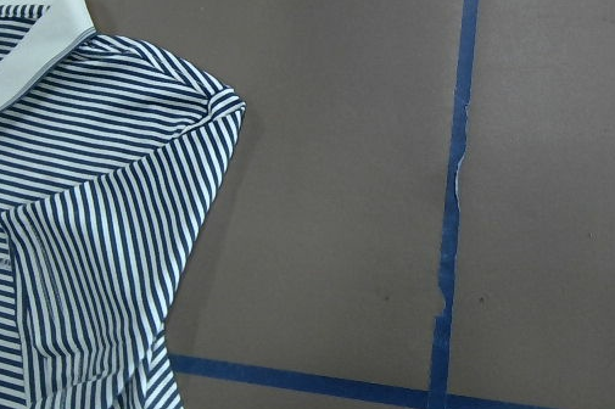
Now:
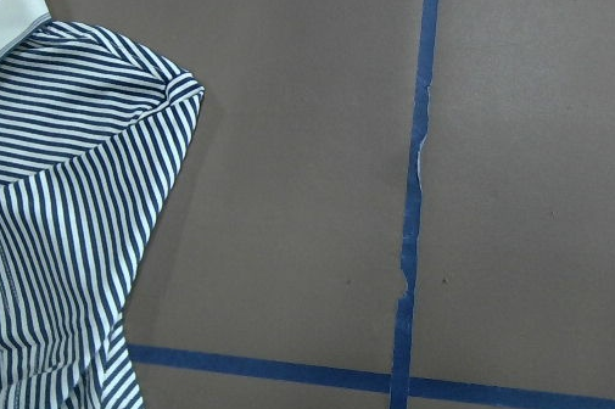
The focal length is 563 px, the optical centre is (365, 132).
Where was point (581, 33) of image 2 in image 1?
out of view
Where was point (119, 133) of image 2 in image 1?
[163, 146]
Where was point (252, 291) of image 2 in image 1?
[292, 305]
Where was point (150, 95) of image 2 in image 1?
[193, 109]
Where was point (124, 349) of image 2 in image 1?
[166, 360]
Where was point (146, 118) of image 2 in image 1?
[189, 132]
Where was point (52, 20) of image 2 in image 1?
[97, 33]
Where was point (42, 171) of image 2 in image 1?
[86, 181]
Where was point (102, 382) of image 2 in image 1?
[145, 392]
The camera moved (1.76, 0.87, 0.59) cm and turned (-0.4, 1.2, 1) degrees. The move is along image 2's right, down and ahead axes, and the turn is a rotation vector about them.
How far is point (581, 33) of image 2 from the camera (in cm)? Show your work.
In image 1: out of view, so can't triangulate
Depth ≈ 35.9 cm
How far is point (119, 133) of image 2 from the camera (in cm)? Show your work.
In image 1: (163, 146)
Lens distortion: small
Corrected for the turn = (163, 146) rotated by (0.4, -1.2, -1) degrees = (150, 146)
Parallax in x = 150 - 119 = 31 px
Pixels from centre = 150 - 365 = -215 px
Depth = (focal length × move right - pixels from centre × move ahead) / parallax = (563 × 1.76 - (-215) × 0.59) / 31 = (990.88 - (-126.85)) / 31 = 1117.73 / 31 = 36.1 cm
